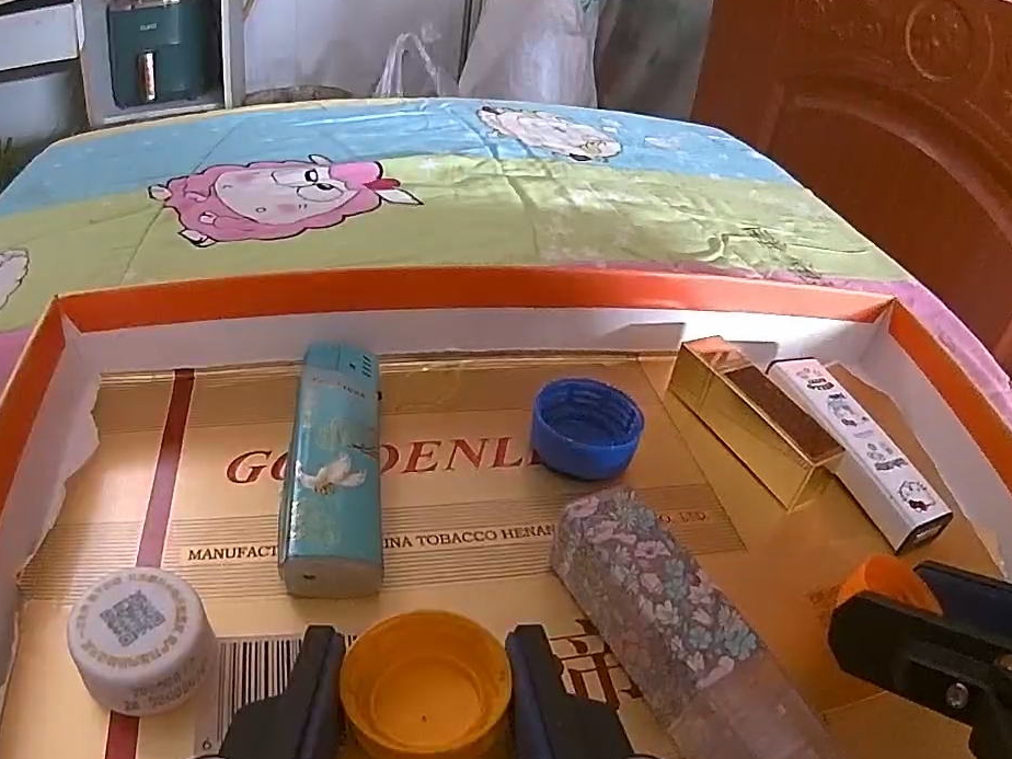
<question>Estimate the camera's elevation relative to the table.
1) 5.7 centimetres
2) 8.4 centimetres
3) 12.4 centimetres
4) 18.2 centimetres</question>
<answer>3</answer>
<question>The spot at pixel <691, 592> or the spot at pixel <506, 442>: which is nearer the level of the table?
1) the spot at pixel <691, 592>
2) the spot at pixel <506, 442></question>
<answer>2</answer>
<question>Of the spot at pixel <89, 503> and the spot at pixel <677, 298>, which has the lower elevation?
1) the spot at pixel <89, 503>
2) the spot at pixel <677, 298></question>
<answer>1</answer>
